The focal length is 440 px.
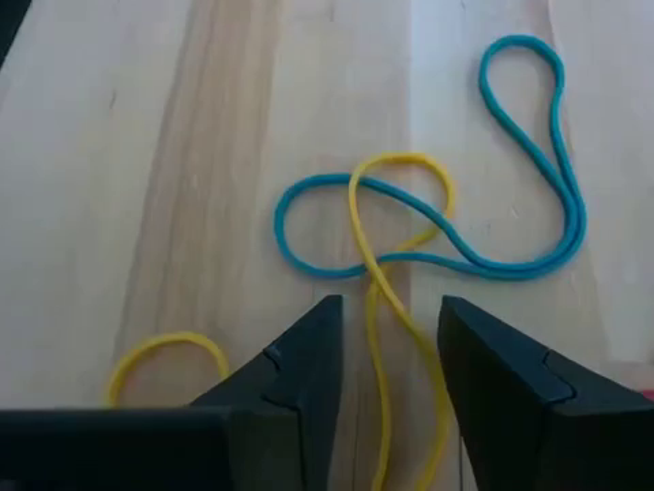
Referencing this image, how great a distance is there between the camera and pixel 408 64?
0.454 ft

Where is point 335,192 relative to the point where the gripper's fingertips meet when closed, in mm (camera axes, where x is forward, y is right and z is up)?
(15, -15, 32)

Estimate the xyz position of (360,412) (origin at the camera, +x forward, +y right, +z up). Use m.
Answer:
(0.101, 0.008, -0.038)

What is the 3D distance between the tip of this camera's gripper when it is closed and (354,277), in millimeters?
15

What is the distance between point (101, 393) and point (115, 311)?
20mm

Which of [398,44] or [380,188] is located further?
[398,44]

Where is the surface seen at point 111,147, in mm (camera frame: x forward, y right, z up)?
(140, -66, 30)

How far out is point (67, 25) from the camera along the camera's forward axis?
163 millimetres

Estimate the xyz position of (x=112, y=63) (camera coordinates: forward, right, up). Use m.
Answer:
(0.153, -0.072, 0.061)

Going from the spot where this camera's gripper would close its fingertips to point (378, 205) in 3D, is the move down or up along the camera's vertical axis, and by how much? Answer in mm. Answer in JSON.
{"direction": "up", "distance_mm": 29}

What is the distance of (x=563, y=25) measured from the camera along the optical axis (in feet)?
0.450

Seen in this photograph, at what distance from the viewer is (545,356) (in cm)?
7.2

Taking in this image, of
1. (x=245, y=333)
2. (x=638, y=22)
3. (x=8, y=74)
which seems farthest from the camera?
(x=8, y=74)

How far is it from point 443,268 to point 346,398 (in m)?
0.040

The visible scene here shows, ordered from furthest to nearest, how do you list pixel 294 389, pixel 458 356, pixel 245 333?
pixel 245 333
pixel 458 356
pixel 294 389

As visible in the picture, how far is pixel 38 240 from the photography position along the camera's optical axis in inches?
5.11

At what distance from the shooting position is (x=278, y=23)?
15.2 centimetres

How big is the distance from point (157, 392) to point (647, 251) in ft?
0.415

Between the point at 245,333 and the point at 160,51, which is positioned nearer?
the point at 245,333

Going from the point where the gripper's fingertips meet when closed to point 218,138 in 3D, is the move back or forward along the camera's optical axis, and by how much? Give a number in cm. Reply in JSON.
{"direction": "forward", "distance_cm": 2.8}

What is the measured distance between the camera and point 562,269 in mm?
108

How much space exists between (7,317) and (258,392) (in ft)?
0.312

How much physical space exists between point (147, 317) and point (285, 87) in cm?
7.9

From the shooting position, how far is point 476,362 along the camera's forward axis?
0.082 metres

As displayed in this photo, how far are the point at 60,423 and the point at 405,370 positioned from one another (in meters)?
0.080

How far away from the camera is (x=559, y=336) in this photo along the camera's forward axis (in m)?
0.102

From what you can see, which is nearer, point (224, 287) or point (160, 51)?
point (224, 287)
